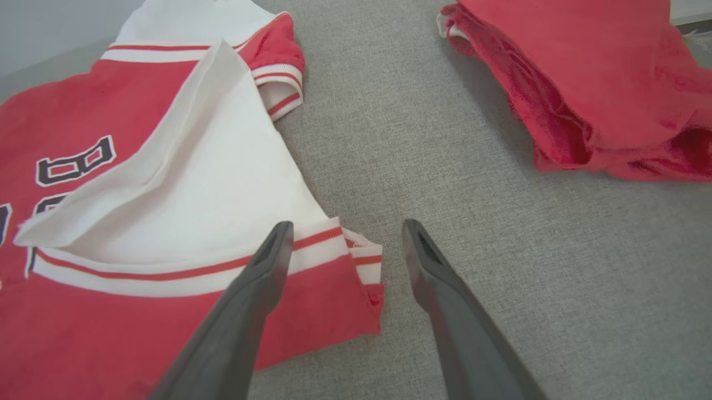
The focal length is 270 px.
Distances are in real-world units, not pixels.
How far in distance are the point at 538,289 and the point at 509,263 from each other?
0.058ft

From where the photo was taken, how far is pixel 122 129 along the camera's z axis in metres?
0.175

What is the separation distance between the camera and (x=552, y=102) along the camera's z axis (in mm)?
119

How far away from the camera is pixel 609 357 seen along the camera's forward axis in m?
0.119

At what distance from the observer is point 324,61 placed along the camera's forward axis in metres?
0.198

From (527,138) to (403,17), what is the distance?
0.143 metres

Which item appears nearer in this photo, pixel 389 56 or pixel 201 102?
pixel 201 102

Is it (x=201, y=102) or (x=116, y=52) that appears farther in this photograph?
(x=116, y=52)

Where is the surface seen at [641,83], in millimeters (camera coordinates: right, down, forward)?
(139, -68, 126)

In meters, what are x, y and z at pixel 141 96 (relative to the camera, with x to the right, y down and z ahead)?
(-0.149, -0.087, 0.185)

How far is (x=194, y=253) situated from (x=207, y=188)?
3.8 centimetres

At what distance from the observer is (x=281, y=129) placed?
174mm

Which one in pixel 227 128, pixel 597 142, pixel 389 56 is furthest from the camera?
pixel 389 56

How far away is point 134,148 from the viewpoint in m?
0.168

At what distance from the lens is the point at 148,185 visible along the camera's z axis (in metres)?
0.145

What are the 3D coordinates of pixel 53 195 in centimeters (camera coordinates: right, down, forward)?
(-18.6, -1.6, 15.9)

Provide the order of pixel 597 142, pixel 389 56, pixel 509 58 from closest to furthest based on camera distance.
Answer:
1. pixel 597 142
2. pixel 509 58
3. pixel 389 56

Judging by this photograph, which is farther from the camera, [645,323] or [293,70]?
[293,70]

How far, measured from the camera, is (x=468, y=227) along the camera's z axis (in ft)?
0.463

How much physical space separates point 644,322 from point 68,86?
38.4cm

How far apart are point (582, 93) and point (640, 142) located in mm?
31

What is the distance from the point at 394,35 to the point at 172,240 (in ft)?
0.679

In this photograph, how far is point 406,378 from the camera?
0.399ft
